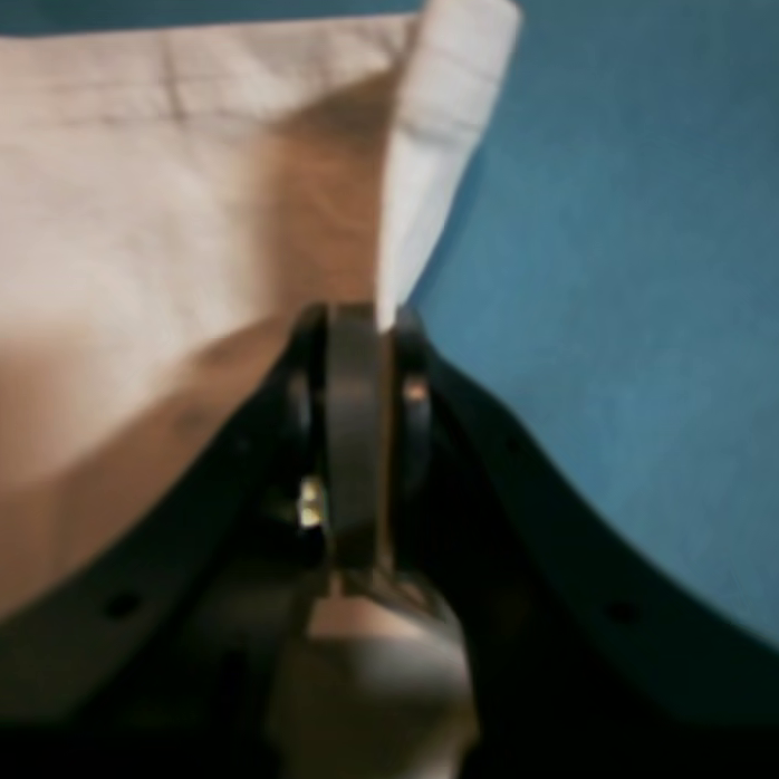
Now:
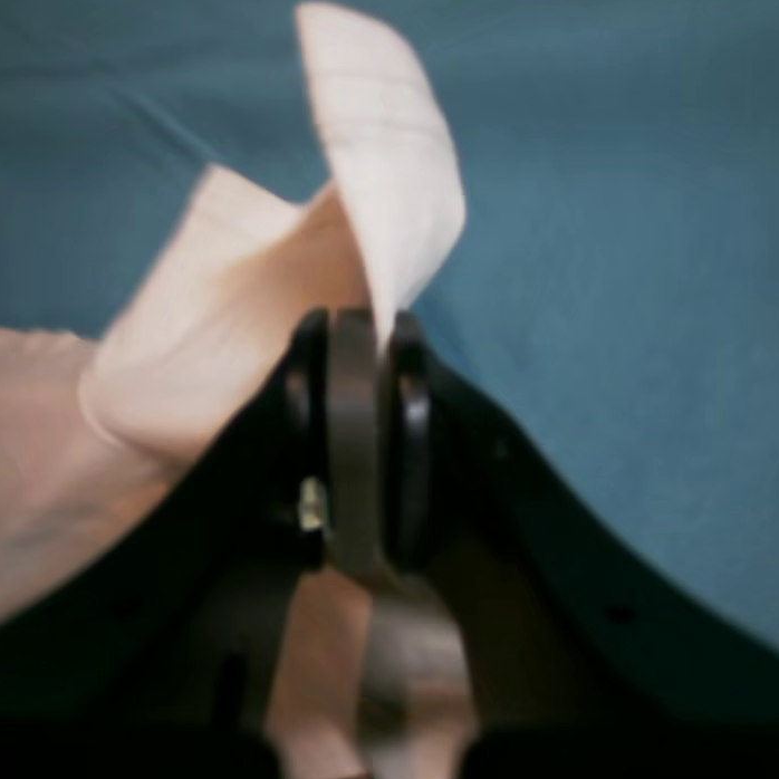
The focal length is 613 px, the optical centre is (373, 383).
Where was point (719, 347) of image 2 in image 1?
out of view
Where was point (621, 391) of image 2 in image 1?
[722, 487]
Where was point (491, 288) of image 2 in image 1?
[524, 320]
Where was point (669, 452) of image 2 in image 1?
out of view
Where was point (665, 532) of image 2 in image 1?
hidden
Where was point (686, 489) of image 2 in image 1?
out of view
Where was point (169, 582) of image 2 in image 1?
on the gripper
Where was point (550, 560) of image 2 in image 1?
on the gripper
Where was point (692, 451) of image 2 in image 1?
out of view
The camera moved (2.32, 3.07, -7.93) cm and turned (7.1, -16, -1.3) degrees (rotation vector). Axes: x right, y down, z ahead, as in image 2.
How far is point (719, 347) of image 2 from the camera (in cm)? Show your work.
Same point in image 1: out of view, so can't triangulate
Depth ≈ 15.5 cm
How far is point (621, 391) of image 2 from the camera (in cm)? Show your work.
Same point in image 1: (722, 487)
Lens distortion: small
Corrected for the turn = (722, 487) rotated by (-7.1, 16, 1.3) degrees = (1016, 617)
Parallax in x = 1016 − 621 = 395 px
Pixels from centre = 1016 − 373 = 643 px
Depth = (focal length × move right − pixels from centre × move ahead) ÷ parallax = (613 × 2.32 − 643 × (-7.93)) ÷ 395 = (1422.16 − (-5098.99)) ÷ 395 = 6521.15 ÷ 395 = 16.5 cm
